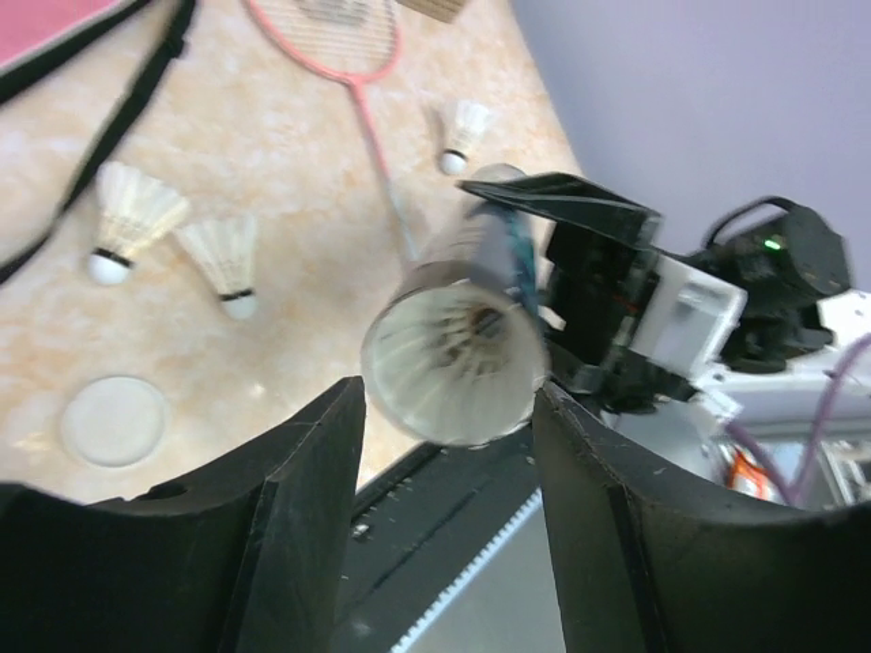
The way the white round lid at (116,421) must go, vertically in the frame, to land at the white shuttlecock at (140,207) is up.
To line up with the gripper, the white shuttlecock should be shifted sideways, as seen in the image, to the right.
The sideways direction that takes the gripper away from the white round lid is right.
